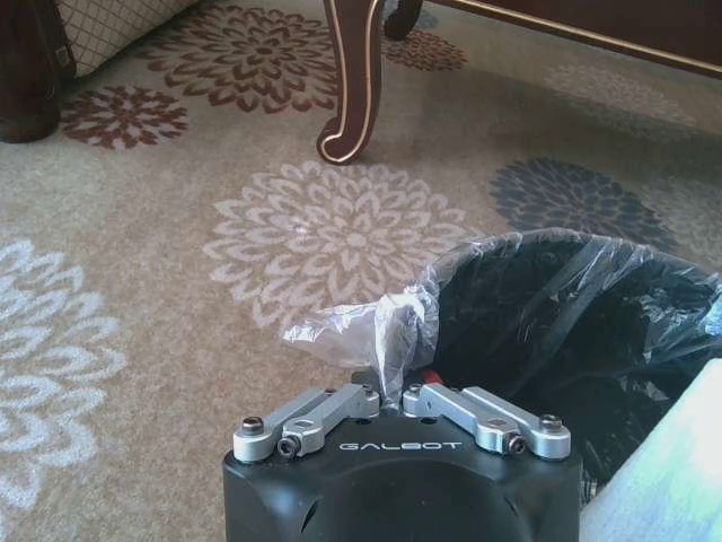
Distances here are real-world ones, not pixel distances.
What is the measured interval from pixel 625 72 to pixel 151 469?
1748 mm

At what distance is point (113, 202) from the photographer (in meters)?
0.675

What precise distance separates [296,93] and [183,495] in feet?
2.763

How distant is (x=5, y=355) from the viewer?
0.492 meters

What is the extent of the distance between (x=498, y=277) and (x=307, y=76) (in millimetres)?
981

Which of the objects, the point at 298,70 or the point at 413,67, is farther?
the point at 413,67

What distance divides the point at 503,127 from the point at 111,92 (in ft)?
2.814

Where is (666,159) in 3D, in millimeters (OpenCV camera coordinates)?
(759, -295, 1106)

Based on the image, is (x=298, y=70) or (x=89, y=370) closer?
(x=89, y=370)

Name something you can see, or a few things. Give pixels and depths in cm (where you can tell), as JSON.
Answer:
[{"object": "clear plastic wrapper", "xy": [361, 328]}, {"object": "curved table leg", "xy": [351, 92], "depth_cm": 74.2}]

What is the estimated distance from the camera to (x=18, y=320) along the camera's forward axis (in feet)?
1.712

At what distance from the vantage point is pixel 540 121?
112.2 cm

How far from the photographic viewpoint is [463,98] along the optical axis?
3.696 feet

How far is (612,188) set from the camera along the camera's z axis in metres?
0.968

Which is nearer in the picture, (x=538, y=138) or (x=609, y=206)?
(x=609, y=206)

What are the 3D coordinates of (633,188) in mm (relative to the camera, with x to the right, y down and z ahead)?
(602, -199, 984)

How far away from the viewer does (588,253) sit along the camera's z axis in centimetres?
23.4

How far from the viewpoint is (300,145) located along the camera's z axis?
86.6 cm
